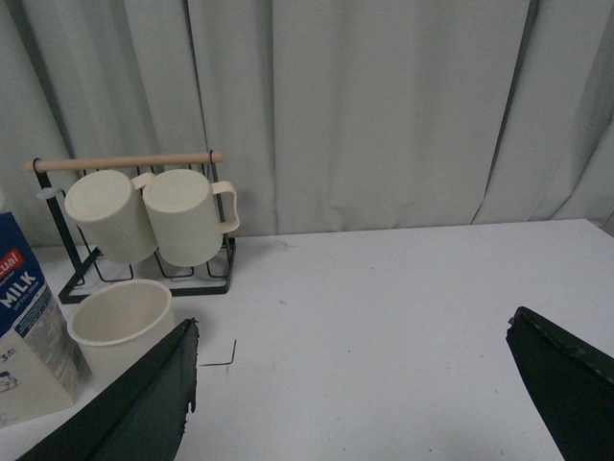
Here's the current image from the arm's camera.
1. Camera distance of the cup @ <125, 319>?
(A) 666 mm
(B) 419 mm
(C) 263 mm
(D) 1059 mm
(B) 419 mm
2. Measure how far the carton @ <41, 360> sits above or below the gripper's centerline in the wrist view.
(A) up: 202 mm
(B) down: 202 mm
(B) down: 202 mm
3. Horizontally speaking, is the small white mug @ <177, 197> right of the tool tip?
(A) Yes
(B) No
(B) No
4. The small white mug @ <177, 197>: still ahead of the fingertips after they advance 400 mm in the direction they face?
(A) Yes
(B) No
(B) No
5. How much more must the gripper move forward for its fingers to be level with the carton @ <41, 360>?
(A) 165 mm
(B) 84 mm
(A) 165 mm
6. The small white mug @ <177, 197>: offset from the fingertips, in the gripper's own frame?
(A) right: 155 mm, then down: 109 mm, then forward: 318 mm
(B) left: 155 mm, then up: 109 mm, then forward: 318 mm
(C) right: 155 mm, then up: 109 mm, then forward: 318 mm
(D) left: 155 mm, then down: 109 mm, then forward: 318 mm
(D) left: 155 mm, then down: 109 mm, then forward: 318 mm
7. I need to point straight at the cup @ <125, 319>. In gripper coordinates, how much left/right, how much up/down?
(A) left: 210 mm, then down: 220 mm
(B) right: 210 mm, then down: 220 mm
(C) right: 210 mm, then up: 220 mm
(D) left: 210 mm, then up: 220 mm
(A) left: 210 mm, then down: 220 mm
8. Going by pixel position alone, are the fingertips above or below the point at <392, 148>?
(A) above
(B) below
(B) below
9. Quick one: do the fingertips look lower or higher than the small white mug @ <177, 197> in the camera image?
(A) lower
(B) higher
(A) lower
